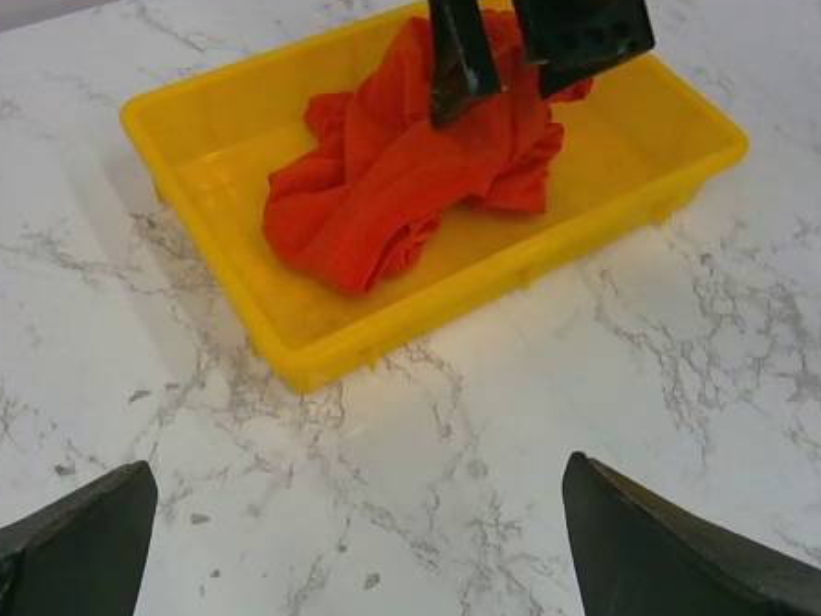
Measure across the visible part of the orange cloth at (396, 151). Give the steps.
Actual size ≈ 19.8 cm
Endpoints: (265, 212), (536, 88)
Size in pixels = √((536 - 265)² + (212 - 88)²) = 298 px
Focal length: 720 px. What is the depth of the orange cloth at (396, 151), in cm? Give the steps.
Depth = focal length × actual size / size in pixels = 720 × 19.8 / 298 = 47.8 cm
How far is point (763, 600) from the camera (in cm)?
7.8
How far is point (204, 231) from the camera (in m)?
0.43
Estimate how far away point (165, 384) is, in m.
0.45
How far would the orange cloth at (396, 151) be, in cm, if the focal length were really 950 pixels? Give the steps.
Depth = focal length × actual size / size in pixels = 950 × 19.8 / 298 = 63.1 cm
